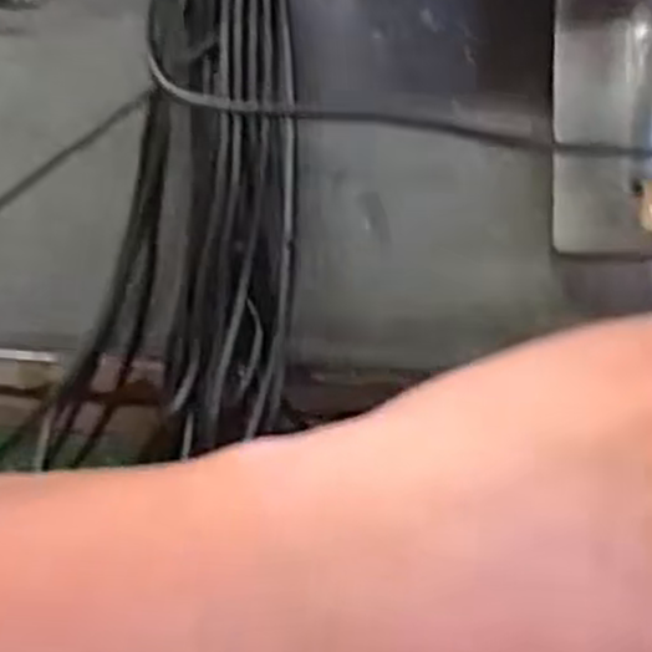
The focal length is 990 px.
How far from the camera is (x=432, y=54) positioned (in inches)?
10.64

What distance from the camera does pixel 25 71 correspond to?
11.74 inches

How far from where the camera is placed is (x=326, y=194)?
27.3 centimetres

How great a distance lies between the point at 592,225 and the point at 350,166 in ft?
0.235

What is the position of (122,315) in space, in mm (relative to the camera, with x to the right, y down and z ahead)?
(-57, -3, 284)

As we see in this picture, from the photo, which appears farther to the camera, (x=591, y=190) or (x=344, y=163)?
(x=344, y=163)

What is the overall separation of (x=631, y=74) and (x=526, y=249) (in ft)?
0.180

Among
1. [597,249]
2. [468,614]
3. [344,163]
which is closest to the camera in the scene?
[468,614]

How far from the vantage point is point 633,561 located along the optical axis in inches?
7.57

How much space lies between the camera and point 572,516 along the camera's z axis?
0.191 metres

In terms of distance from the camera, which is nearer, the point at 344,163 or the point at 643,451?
the point at 643,451

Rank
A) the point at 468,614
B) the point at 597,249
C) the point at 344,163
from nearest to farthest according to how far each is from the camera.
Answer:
1. the point at 468,614
2. the point at 597,249
3. the point at 344,163

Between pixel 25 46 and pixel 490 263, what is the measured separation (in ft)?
0.513

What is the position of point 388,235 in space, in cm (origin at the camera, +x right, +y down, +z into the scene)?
(1.7, -2.5, 27.3)

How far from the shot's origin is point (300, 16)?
0.276m

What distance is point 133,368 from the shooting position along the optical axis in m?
0.289

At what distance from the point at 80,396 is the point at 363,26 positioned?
13.2cm

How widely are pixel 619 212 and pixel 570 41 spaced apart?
0.147ft

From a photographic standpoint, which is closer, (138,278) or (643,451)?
(643,451)

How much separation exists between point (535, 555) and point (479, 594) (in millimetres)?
13

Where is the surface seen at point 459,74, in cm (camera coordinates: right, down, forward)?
(3.7, -7.0, 26.8)

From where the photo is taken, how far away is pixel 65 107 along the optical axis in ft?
0.951

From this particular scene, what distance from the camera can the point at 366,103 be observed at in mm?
269
